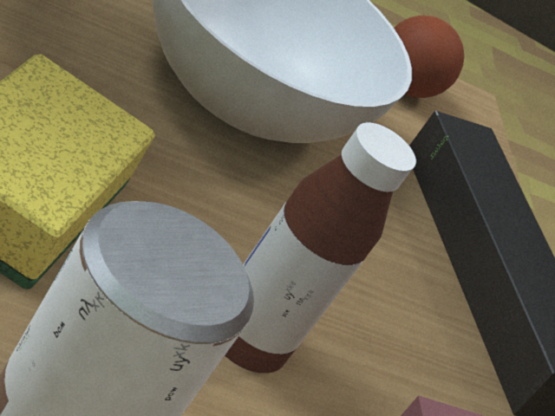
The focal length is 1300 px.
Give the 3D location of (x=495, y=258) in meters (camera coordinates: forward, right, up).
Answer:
(0.741, 0.124, -0.029)

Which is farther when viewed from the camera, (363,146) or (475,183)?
(475,183)

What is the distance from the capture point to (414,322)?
716 millimetres

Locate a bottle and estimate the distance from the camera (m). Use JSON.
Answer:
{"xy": [318, 244], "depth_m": 0.574}

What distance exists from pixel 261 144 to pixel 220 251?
1.002 ft

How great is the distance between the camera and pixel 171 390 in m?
0.451

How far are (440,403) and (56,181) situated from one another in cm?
19.8

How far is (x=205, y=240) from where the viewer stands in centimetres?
47.0

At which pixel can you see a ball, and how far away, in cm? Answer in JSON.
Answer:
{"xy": [431, 55], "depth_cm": 86.9}

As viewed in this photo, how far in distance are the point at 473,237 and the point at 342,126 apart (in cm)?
10.6

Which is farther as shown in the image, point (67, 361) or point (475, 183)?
point (475, 183)

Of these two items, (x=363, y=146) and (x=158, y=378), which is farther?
(x=363, y=146)

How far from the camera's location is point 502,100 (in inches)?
114.49

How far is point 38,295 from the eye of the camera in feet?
1.926

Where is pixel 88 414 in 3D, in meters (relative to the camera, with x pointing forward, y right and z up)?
(0.454, -0.066, -0.072)

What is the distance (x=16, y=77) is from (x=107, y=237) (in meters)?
0.213

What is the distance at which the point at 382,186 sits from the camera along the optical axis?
56.2cm

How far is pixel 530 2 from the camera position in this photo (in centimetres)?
320.4

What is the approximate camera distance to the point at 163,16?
725mm
